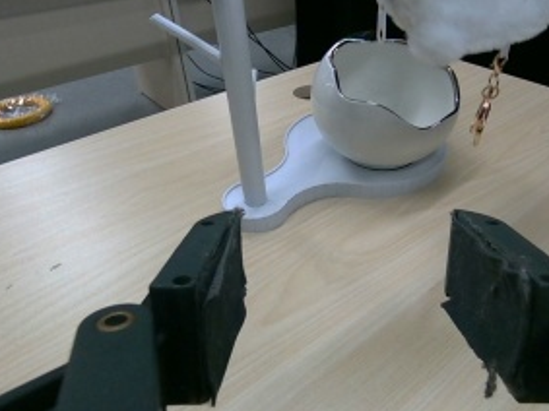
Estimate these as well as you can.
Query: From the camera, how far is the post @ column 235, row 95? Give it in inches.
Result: Estimated at 11.8 inches.
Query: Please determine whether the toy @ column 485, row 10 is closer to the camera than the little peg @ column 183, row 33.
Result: yes
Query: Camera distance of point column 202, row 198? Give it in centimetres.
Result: 39.8 centimetres.
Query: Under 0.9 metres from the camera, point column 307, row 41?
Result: no
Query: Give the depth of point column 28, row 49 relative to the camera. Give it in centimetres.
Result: Approximately 140.2 centimetres.
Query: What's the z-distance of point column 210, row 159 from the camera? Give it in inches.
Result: Somewhere near 17.8 inches.
